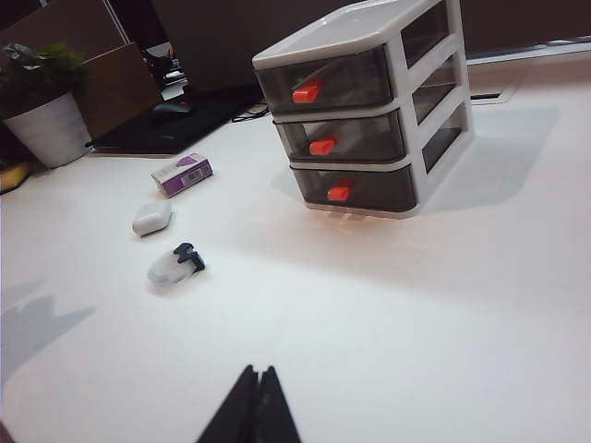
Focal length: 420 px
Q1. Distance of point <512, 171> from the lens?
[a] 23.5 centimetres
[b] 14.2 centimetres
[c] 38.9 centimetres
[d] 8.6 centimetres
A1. c

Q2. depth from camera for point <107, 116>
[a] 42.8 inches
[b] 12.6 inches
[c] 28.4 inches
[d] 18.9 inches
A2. a

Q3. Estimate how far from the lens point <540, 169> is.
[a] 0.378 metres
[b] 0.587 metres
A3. a

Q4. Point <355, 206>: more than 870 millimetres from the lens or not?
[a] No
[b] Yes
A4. a

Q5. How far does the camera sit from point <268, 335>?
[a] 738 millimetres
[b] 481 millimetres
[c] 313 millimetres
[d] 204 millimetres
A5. c

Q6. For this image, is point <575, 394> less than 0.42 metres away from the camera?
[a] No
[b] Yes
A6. b

